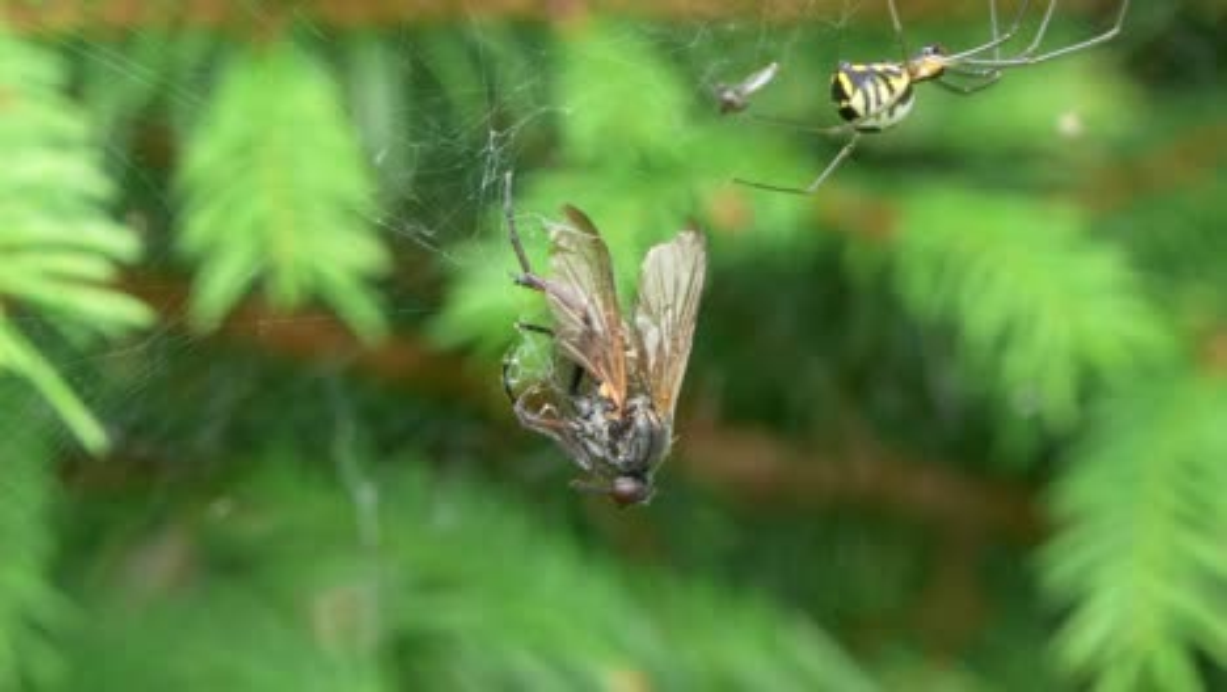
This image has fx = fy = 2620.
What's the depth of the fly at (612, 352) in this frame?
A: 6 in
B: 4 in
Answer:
B
